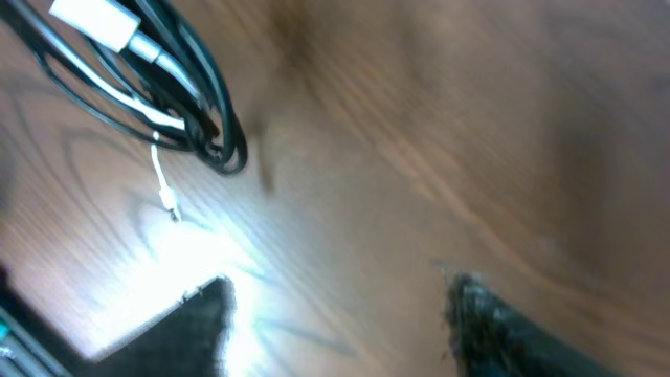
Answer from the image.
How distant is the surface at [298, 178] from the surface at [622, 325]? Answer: 37.7 centimeters
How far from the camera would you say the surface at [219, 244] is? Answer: 37.4 centimeters
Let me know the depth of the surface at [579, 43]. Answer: 37.5 centimeters
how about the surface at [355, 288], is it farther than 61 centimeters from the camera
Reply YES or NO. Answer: NO
